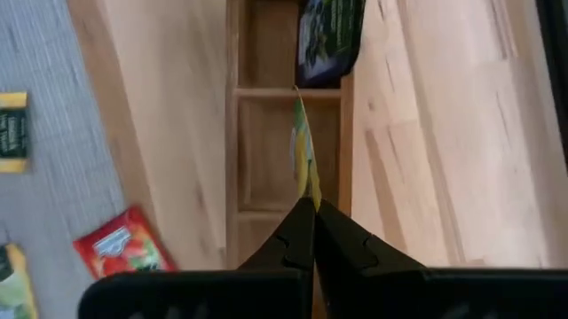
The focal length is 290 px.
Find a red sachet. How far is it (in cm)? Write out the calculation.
Location: (121, 248)
Edge pixels: (92, 274), (154, 237)
Size in pixels = sqrt((154 - 92)**2 + (274 - 237)**2) = 72 px
Actual size ~ 6.2 cm
Distance from the camera = focal length * actual size / size in pixels = 290 * 6.2 / 72 = 25.0 cm
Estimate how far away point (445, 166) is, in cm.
21.7
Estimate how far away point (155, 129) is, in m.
0.232
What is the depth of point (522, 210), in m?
0.214
